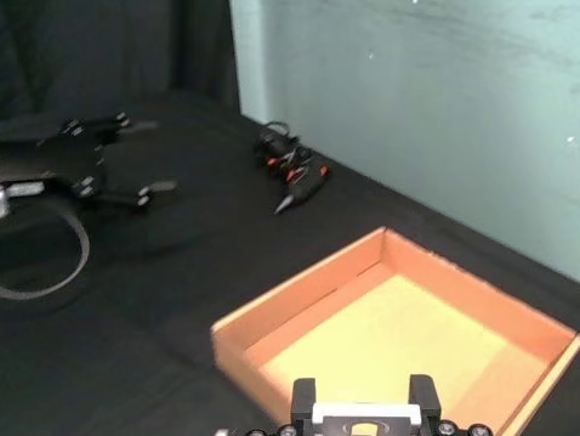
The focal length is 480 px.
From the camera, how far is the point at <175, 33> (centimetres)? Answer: 93.9 centimetres
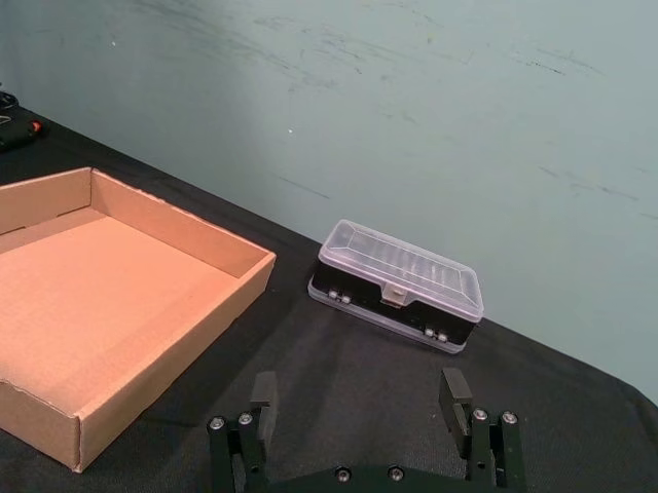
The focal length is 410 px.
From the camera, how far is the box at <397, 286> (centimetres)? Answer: 35.5 centimetres
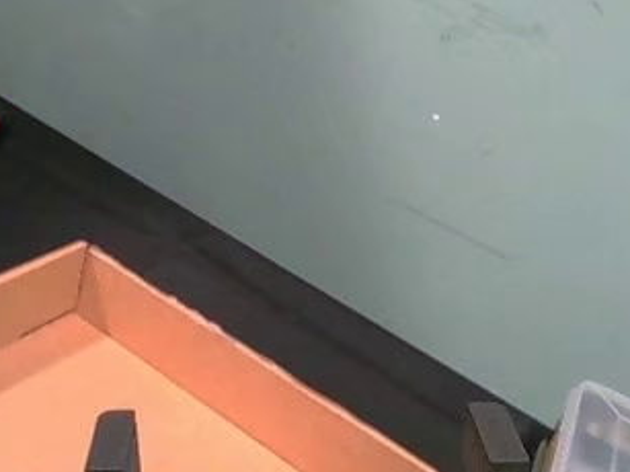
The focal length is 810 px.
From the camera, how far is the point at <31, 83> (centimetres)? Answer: 95.3 centimetres
